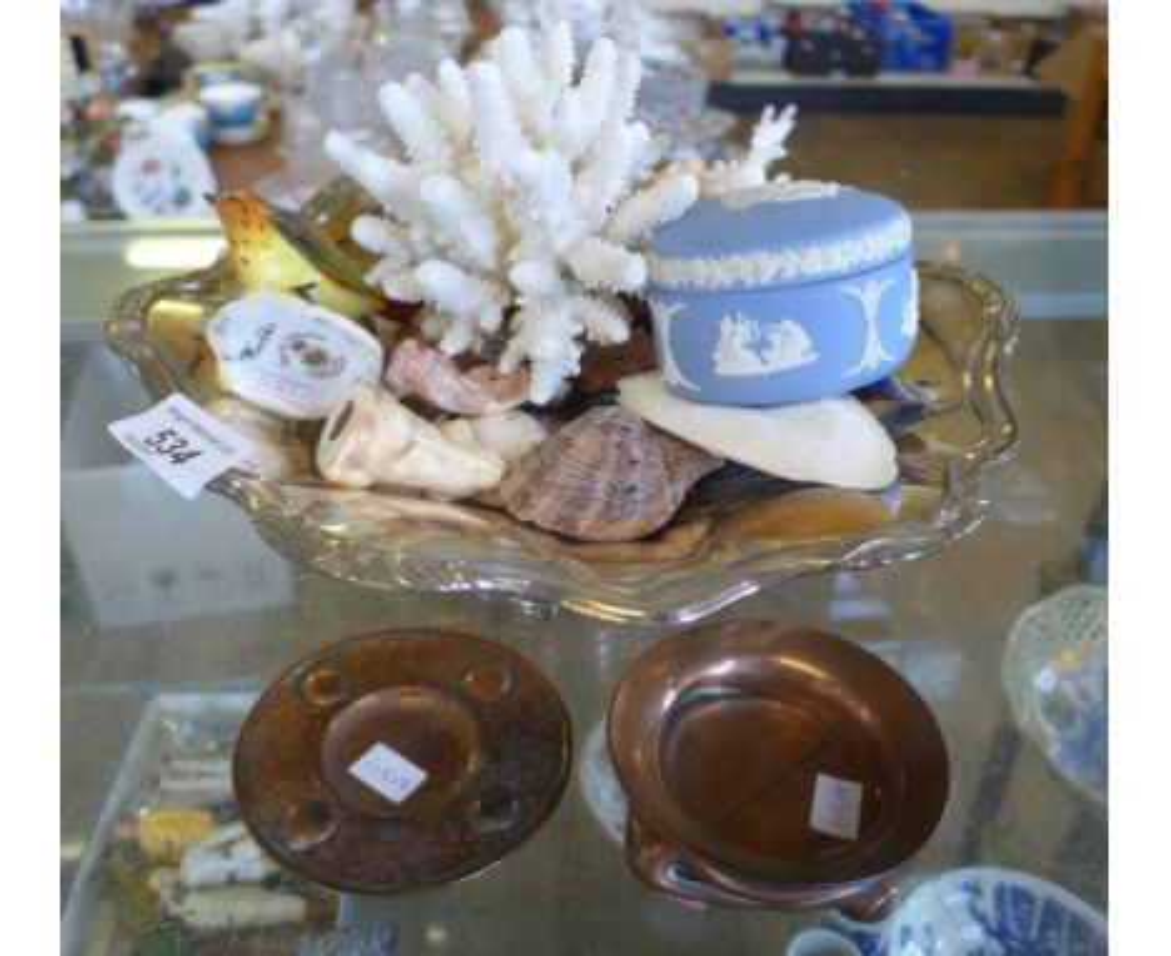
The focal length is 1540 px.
From the camera, how far is the seashell at (776,434) (metres)? Answer in JSON. Answer: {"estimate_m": 0.558}
how far away is the point at (846,424) from the camera in this shot
(in metres) Answer in JSON. Answer: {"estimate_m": 0.563}
I want to know how far the jasperware lid is from the camera. (in metres) Answer in JSON. Answer: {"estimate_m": 0.543}
In this picture, how far from the camera is the copper ashtray at (401,759) (metres)? Answer in JSON. Answer: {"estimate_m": 0.626}
Tell which is farther away: the blue wedgwood jasperware box or the point at (1002,326). Answer in JSON. Answer: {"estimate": "point at (1002,326)"}
